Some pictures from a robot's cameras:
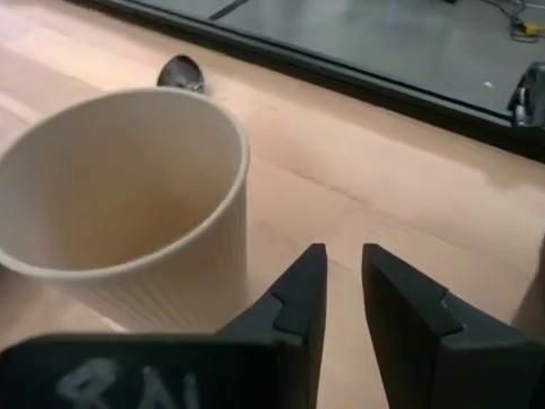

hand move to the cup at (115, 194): 9.3 centimeters left, 0.3 centimeters up, 5.2 centimeters forward.
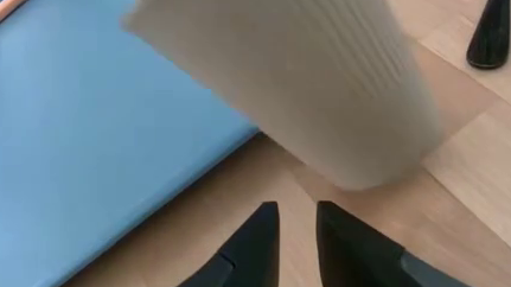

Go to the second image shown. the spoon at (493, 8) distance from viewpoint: 18.6 centimeters.
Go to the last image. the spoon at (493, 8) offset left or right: 10.0 centimeters right.
